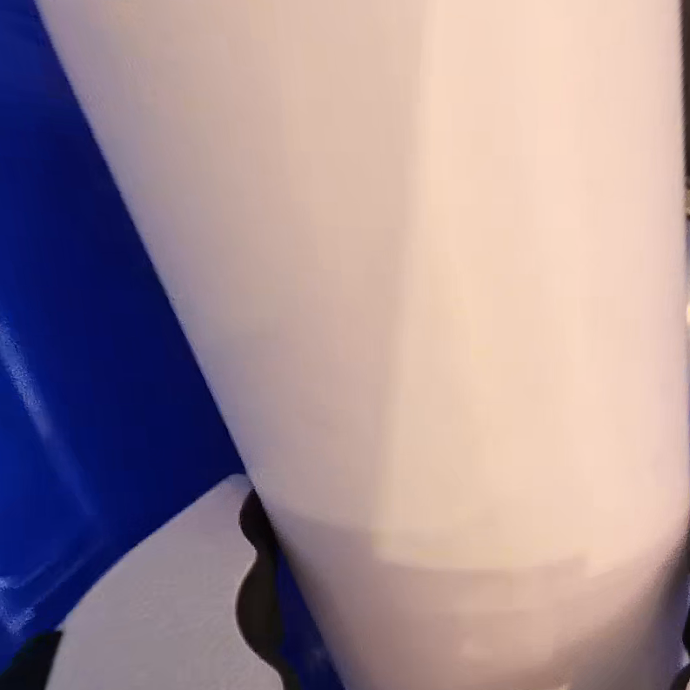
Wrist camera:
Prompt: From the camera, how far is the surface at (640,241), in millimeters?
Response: About 83 millimeters

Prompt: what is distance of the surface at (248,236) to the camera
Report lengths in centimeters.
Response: About 8.5 centimeters

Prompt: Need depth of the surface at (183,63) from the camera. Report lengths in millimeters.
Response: About 80 millimeters

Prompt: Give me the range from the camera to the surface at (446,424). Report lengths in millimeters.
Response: About 85 millimeters

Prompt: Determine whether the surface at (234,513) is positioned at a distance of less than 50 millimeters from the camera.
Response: No

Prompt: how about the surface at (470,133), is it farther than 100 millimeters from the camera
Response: No

